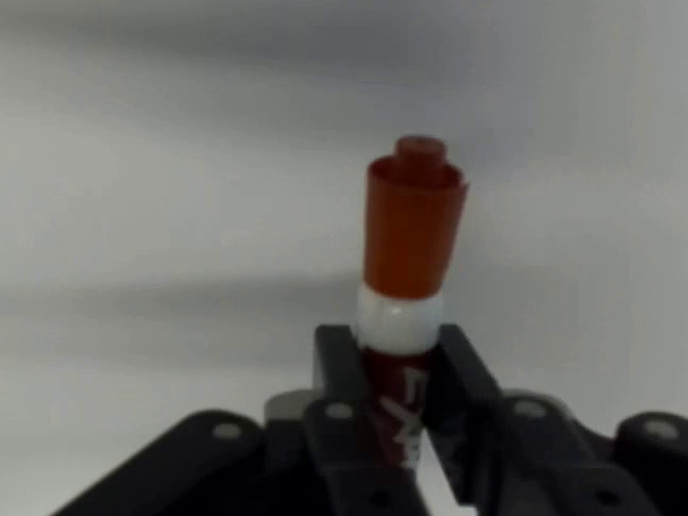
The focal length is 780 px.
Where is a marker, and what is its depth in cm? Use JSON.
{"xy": [415, 184], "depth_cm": 14.2}
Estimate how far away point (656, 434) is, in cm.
11.9
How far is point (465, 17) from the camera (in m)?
0.173
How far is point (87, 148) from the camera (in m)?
0.172
